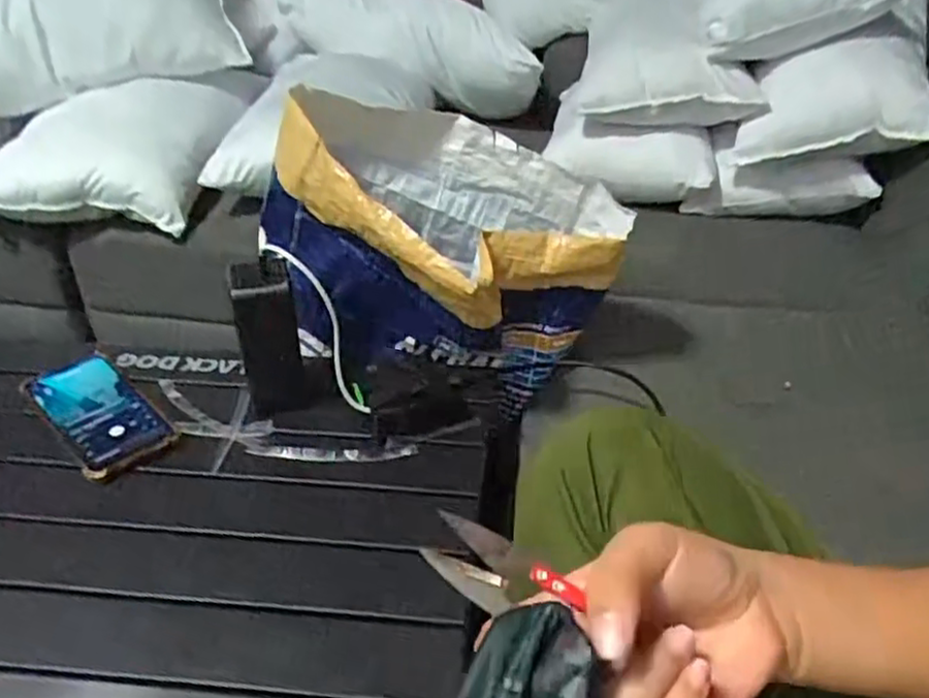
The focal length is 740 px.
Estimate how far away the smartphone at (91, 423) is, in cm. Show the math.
Opposite edges: (66, 365), (136, 461)
Physical size across the view ≈ 10.4 cm
Size in the image = √((136 - 66)² + (461 - 365)²) = 119 px
Depth = focal length × physical size / size in the image = 740 × 10.4 / 119 = 64.7 cm
